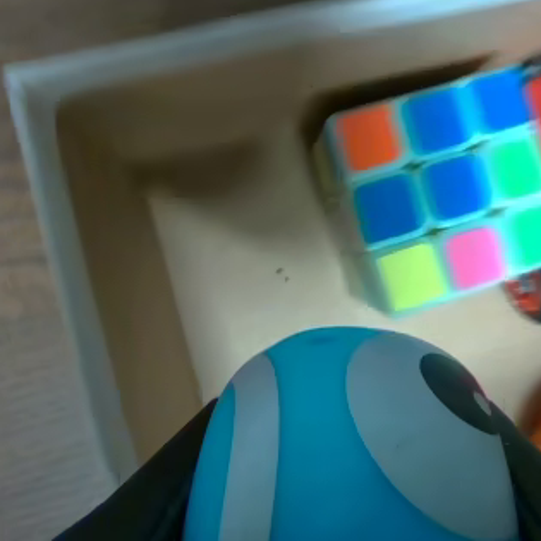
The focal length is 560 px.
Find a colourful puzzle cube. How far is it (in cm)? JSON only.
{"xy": [433, 164], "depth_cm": 14.9}
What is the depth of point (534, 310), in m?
0.179
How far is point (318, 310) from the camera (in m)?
0.203
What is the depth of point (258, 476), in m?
0.064
